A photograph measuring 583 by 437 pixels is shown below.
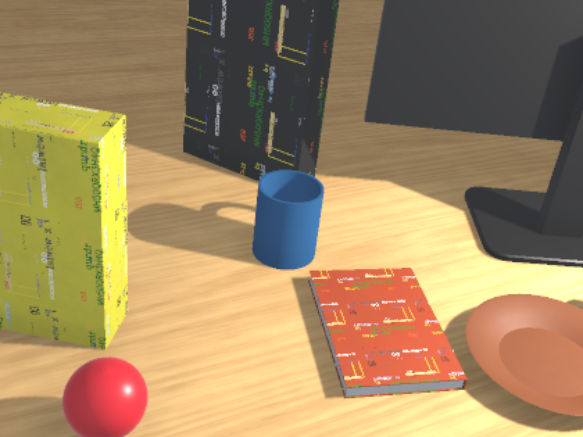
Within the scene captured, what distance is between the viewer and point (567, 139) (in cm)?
90.2

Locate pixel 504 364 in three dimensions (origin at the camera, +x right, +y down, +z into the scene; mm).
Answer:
(217, 149, 755)

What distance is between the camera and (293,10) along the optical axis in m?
0.88

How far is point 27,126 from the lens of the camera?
61.3 centimetres

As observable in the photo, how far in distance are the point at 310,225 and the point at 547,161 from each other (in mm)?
517

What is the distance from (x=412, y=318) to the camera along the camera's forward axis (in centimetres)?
78.5

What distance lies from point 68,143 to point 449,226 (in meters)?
0.54

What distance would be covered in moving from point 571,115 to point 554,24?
0.401ft

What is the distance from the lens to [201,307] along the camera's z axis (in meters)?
0.79

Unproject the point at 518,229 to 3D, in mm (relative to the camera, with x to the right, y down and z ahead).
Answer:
(297, 15, 965)

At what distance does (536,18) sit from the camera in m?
0.83

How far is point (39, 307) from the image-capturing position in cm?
70.9

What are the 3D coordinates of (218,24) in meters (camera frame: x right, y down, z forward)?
(-0.092, -0.245, 0.939)

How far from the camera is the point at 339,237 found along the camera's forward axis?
3.032ft

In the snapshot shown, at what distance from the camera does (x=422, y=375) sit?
2.348 feet
